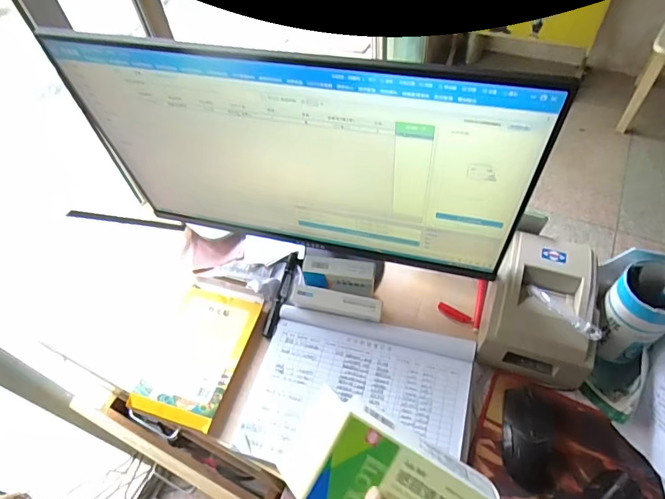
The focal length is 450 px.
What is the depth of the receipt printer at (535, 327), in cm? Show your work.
Opposite edges: (542, 235), (542, 384)
Actual size ≈ 20.3 cm
Size in pixels = 384 − 235 = 149 px
Distance from the camera = focal length × actual size / size in pixels = 450 × 20.3 / 149 = 61.3 cm
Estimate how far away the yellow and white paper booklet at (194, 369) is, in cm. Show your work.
Opposite edges: (223, 293), (165, 420)
Actual size ≈ 20.6 cm
Size in pixels = √((223 − 165)² + (420 − 293)²) = 140 px
Distance from the camera = focal length × actual size / size in pixels = 450 × 20.6 / 140 = 66.2 cm
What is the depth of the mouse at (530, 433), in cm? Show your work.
Opposite edges: (527, 386), (527, 491)
Actual size ≈ 13.2 cm
Size in pixels = 491 − 386 = 105 px
Distance from the camera = focal length × actual size / size in pixels = 450 × 13.2 / 105 = 56.6 cm
